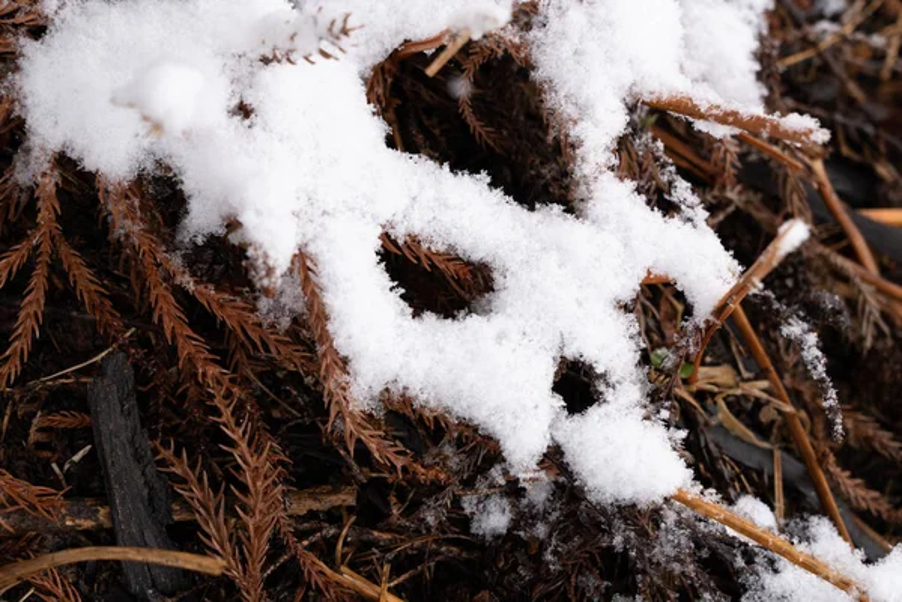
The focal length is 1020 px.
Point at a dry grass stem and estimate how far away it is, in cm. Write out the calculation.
Position in the image: (737, 119)
Edges: (645, 98), (817, 139)
Apparent size = sqrt((817 - 645)^2 + (139 - 98)^2) = 177 px
Actual size: about 6.7 cm
Depth = focal length * actual size / apparent size = 1020 * 6.7 / 177 = 38.6 cm
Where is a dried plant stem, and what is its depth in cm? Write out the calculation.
Position in the image: (791, 422)
Edges: (737, 307), (848, 539)
Apparent size = sqrt((848 - 737)^2 + (539 - 307)^2) = 257 px
Actual size: about 10.7 cm
Depth = focal length * actual size / apparent size = 1020 * 10.7 / 257 = 42.5 cm
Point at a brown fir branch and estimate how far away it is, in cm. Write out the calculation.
Position in the image: (340, 377)
Edges: (295, 256), (379, 462)
Apparent size = sqrt((379 - 295)^2 + (462 - 256)^2) = 222 px
Actual size: about 7.4 cm
Depth = focal length * actual size / apparent size = 1020 * 7.4 / 222 = 34.0 cm
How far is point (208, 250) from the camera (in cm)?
35.8
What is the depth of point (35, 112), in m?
0.349
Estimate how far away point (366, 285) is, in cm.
35.0
